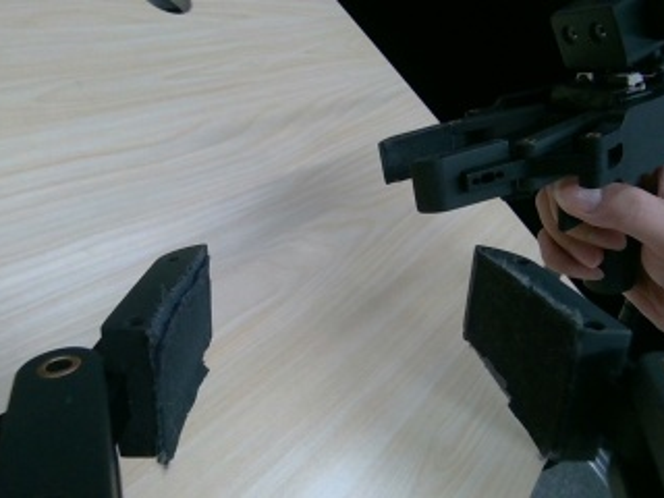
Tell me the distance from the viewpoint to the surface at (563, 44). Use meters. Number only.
0.236
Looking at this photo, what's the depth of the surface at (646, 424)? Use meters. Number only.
0.061
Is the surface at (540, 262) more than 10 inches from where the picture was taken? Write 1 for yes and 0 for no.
1
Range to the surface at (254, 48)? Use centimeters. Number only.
42.8
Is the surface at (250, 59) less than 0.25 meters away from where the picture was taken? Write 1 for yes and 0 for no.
0
